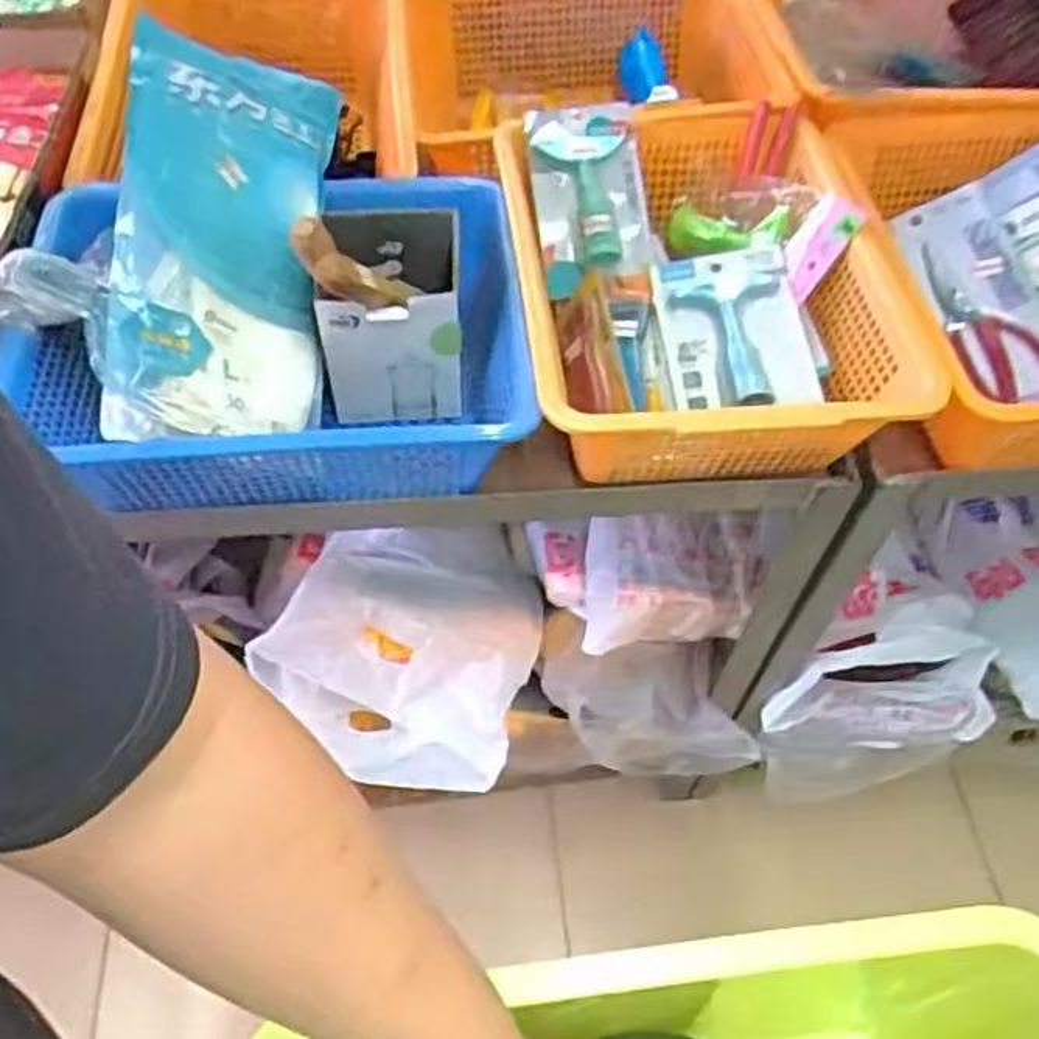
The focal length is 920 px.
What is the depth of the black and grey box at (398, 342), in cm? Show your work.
Edge pixels: (387, 209), (387, 424)
Real size: about 17.0 cm
Apparent size = 424 - 209 = 215 px
Depth = focal length * real size / apparent size = 920 * 17.0 / 215 = 72.7 cm
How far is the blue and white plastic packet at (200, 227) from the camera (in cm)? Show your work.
Edge pixels: (152, 16), (122, 441)
Real size: about 31.4 cm
Apparent size = sqrt((152 - 122)^2 + (441 - 16)^2) = 426 px
Depth = focal length * real size / apparent size = 920 * 31.4 / 426 = 67.8 cm
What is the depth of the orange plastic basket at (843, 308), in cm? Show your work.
Edge pixels: (525, 325), (924, 325)
Real size: about 32.8 cm
Apparent size = 924 - 525 = 399 px
Depth = focal length * real size / apparent size = 920 * 32.8 / 399 = 75.6 cm
